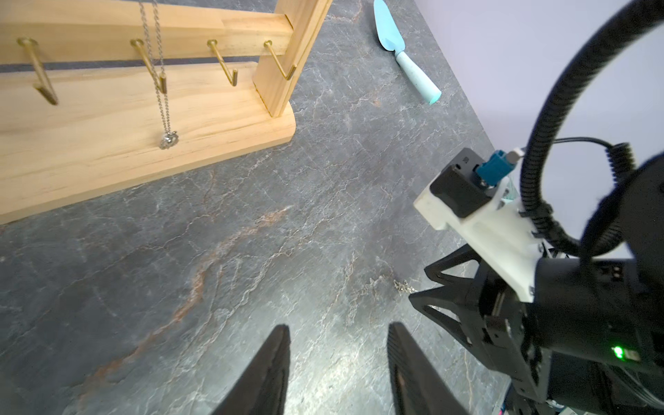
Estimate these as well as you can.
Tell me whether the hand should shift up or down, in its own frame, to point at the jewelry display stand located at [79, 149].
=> Move up.
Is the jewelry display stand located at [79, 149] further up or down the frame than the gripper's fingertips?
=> In the frame, the jewelry display stand located at [79, 149] appears further up.
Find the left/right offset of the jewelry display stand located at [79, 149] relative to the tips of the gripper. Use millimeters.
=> Roughly 171 millimeters to the left.
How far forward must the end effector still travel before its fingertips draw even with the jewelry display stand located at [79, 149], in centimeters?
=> Roughly 9.3 centimeters ahead of the tips.
